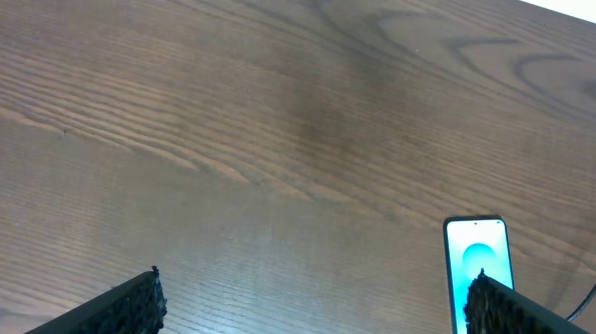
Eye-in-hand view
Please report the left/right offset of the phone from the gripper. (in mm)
Right 183 mm.
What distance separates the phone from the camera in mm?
380 mm.
